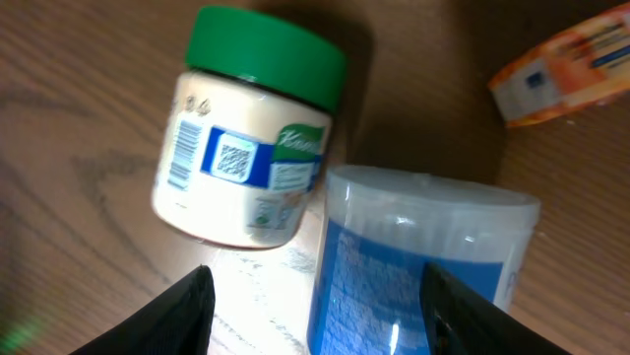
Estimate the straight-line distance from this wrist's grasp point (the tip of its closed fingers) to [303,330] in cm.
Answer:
10.7

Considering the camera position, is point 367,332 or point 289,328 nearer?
point 367,332

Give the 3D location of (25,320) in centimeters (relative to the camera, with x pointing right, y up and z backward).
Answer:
(-18.8, -9.5, -20.7)

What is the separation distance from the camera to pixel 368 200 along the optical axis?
0.343 ft

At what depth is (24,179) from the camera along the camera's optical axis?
19.7cm

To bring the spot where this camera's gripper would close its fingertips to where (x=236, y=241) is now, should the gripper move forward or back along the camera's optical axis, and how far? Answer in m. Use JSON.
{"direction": "forward", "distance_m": 0.025}

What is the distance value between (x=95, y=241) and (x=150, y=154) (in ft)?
0.217

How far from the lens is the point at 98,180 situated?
19.1cm

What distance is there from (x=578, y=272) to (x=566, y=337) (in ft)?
0.119

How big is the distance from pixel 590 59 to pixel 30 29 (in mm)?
275

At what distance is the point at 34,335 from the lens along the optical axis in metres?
0.208

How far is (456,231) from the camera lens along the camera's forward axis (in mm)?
96

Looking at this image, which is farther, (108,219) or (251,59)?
(108,219)

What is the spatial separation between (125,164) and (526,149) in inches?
8.71

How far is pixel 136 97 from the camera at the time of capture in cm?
18.3

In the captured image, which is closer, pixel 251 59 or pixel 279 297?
pixel 251 59

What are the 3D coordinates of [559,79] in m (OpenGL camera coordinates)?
(0.087, 0.034, -0.111)

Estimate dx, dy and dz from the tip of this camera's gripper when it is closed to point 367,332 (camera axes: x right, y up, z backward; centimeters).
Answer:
(1.8, -1.5, -0.6)

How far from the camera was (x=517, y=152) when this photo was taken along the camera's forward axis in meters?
0.162

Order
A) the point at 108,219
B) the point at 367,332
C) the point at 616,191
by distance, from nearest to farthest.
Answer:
the point at 367,332
the point at 616,191
the point at 108,219

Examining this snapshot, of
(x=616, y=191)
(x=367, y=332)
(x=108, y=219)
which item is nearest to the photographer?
(x=367, y=332)

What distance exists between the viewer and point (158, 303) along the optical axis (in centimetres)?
7.5

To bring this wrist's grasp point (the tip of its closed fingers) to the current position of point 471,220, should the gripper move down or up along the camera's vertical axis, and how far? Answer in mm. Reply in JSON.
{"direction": "up", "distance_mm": 21}

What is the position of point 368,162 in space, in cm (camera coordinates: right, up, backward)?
(3.0, 0.7, -17.2)

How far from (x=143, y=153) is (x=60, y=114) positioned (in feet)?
0.187

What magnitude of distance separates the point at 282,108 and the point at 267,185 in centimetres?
2.8

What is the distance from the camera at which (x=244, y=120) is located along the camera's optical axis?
0.364 feet
